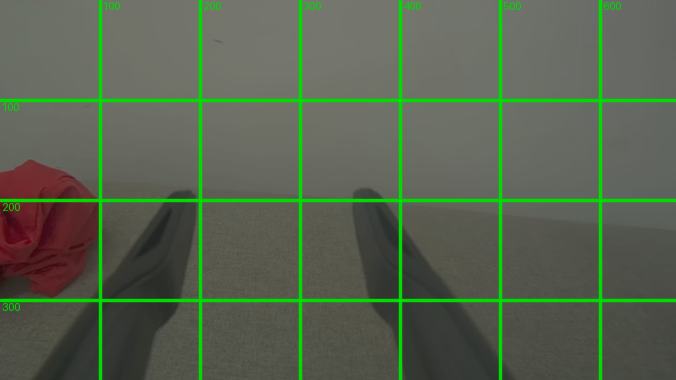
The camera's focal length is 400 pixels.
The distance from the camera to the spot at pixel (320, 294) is 33.0 cm.
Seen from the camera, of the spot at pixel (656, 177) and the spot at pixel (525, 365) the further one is the spot at pixel (656, 177).
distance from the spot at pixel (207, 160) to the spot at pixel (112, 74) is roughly 19.5 cm
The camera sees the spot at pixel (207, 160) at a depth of 63.6 cm.
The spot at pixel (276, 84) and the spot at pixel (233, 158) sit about 14.3 cm from each other.
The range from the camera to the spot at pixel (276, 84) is 59.2 cm.
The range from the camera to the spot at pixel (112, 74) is 56.1 cm.
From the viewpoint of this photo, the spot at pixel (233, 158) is 63.9 cm away.
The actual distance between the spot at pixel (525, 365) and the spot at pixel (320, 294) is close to 15.5 cm.
